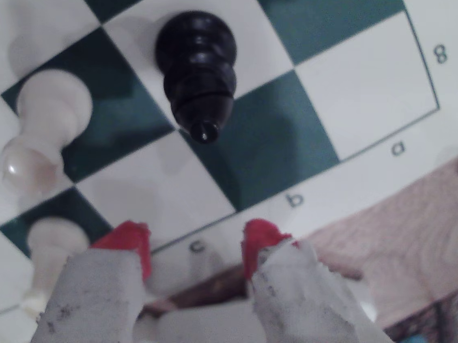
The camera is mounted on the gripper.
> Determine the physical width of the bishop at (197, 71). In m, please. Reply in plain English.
Edge to edge, the bishop at (197, 71) spans 0.017 m.
